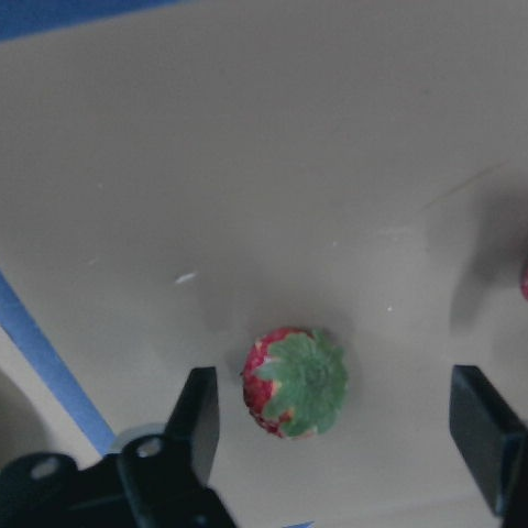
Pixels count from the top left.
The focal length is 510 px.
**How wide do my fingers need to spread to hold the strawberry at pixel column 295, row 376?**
~29 millimeters

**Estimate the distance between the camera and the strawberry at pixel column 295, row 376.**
~142 millimeters

